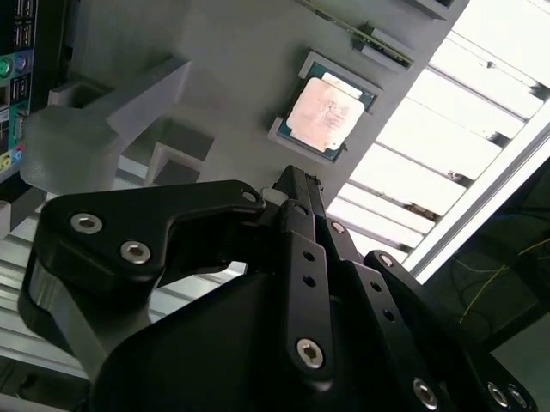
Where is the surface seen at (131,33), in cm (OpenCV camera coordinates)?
(-9.4, -11.3, 22.2)

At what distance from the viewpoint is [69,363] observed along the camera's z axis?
435mm

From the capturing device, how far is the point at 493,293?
144.8 centimetres

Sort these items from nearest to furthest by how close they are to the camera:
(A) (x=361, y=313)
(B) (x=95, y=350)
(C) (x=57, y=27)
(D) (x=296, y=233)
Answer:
(B) (x=95, y=350) < (A) (x=361, y=313) < (D) (x=296, y=233) < (C) (x=57, y=27)

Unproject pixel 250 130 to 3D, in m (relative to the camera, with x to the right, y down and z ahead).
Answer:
(-0.017, -0.055, 0.254)

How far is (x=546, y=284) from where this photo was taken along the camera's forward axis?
1.272m

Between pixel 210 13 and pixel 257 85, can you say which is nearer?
pixel 210 13

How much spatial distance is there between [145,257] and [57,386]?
2652mm

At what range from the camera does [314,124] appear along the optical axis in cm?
23.5

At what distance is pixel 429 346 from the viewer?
9.3 centimetres

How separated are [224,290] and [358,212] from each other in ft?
0.769

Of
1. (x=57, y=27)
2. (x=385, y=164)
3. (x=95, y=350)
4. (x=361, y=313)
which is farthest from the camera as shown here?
(x=385, y=164)

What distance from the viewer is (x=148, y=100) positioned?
0.175 meters

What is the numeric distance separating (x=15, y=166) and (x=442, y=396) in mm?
299

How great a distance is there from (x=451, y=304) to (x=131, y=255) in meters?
1.689

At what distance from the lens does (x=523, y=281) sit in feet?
4.319

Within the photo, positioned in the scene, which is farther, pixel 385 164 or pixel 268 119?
pixel 385 164

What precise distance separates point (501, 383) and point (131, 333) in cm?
8.5

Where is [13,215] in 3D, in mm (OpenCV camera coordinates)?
(-191, 9, 246)

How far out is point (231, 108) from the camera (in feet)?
0.806

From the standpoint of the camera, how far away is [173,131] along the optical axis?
243 millimetres

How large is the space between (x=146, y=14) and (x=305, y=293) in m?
0.217

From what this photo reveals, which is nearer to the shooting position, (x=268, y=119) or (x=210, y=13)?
(x=210, y=13)
